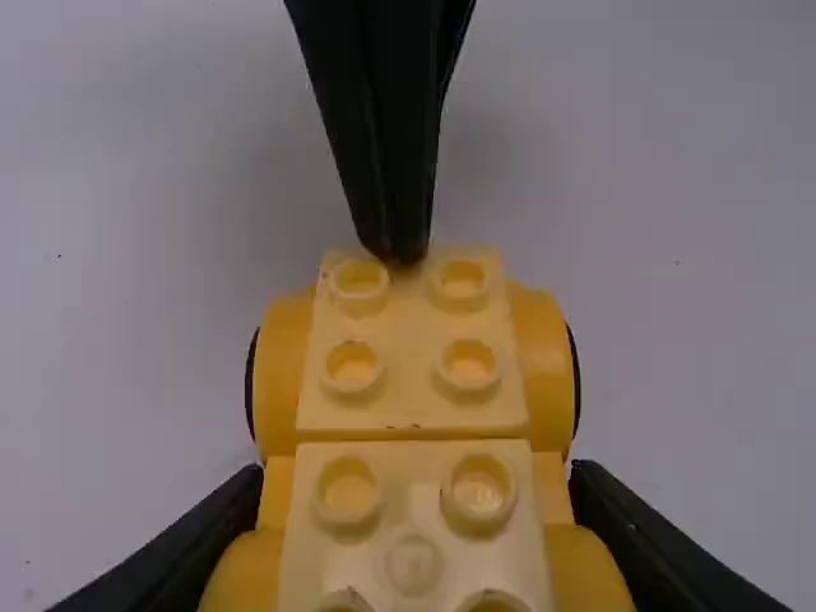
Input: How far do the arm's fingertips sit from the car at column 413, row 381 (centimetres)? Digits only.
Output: 3.4
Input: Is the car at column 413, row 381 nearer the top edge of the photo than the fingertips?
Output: yes
